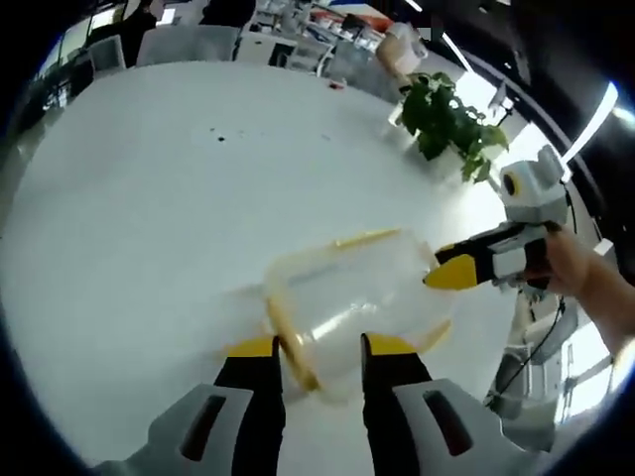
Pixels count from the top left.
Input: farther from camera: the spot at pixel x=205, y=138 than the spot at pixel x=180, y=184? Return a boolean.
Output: True
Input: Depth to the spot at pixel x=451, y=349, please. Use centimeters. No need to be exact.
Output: 24 cm
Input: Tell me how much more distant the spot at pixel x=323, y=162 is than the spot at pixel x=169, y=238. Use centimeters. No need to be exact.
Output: 17 cm
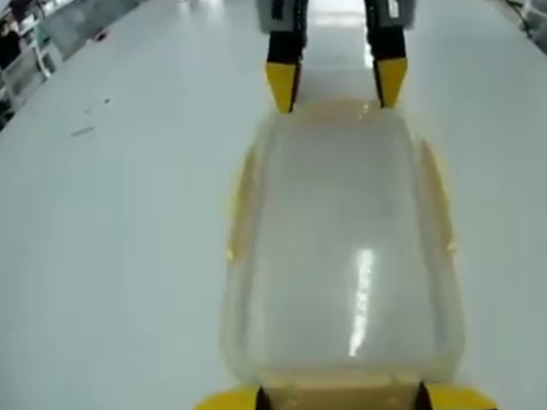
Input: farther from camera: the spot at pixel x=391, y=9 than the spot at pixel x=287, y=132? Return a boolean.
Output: False
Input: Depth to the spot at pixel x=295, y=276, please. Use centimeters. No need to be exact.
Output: 15 cm
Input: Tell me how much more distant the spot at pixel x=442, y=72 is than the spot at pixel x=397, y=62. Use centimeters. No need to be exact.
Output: 7 cm
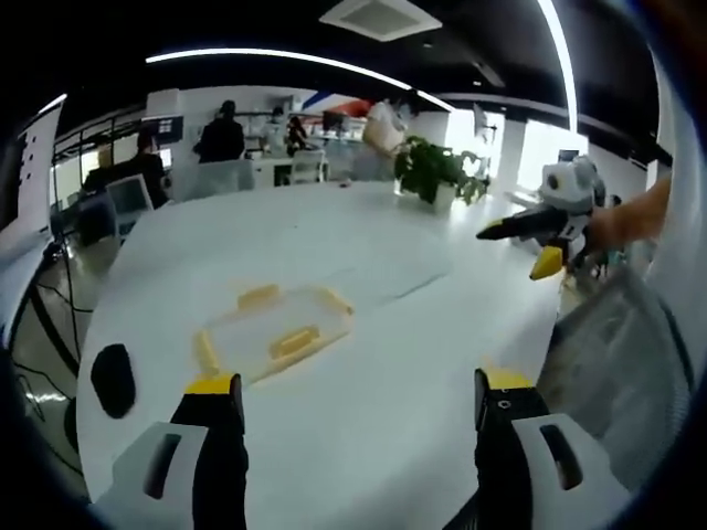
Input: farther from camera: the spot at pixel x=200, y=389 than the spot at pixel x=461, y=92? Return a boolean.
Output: False
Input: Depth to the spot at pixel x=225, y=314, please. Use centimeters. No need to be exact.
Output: 28 cm
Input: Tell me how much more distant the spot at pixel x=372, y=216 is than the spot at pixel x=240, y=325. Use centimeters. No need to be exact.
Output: 45 cm
